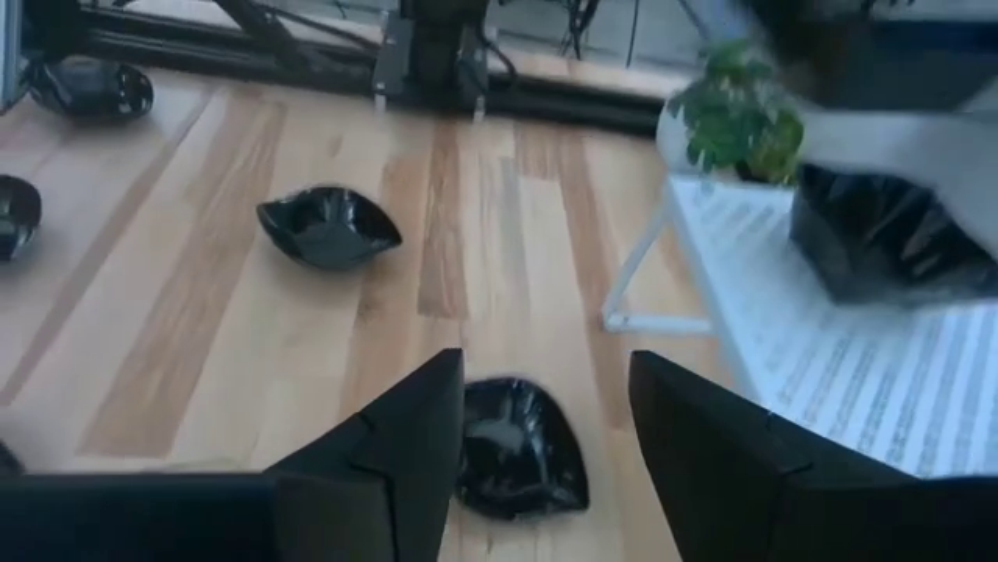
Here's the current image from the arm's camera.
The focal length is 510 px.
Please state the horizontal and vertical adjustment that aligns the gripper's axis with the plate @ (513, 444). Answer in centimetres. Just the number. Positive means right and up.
-0.2, -14.0

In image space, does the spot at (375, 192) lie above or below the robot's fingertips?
above

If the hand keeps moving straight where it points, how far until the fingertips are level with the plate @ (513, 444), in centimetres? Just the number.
15.3

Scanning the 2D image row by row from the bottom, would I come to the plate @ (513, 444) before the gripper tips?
yes

